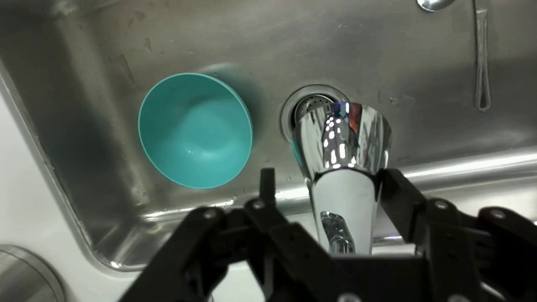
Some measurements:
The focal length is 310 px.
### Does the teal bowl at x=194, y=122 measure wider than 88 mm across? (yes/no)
yes

